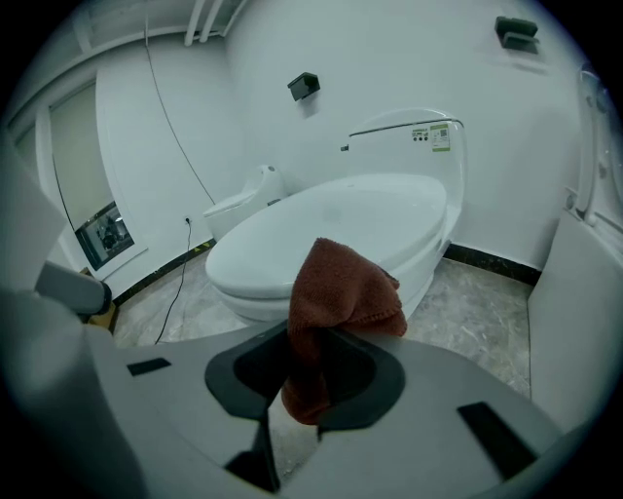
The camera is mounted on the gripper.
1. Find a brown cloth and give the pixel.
(341, 287)
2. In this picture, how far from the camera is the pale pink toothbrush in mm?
I don't see a pale pink toothbrush.
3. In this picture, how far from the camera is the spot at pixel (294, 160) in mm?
1100 mm
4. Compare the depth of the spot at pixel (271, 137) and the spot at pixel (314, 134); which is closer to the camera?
the spot at pixel (314, 134)
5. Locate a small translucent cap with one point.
The camera can't see the small translucent cap from here.
